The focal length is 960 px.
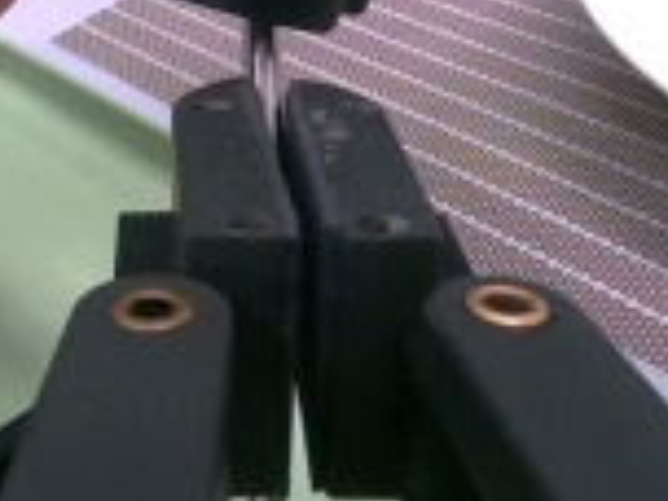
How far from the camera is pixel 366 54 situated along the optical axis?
0.941ft

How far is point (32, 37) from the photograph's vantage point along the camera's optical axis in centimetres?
30.4

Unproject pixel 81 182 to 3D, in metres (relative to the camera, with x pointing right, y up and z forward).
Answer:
(-0.067, 0.018, 0.245)

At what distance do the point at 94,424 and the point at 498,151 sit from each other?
8.44 inches

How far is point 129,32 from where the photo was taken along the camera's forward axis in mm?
303

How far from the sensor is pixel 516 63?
0.279m

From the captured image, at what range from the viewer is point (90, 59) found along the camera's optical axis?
0.293 meters

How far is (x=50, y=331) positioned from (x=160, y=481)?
0.174 m

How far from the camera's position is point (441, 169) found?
249 mm

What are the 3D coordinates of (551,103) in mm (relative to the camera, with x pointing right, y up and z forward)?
(58, 40, 267)

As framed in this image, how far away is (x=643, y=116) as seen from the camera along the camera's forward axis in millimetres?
261

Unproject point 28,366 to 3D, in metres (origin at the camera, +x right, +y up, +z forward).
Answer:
(-0.066, -0.025, 0.202)

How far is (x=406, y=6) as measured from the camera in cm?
30.6

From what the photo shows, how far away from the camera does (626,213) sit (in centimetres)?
23.6
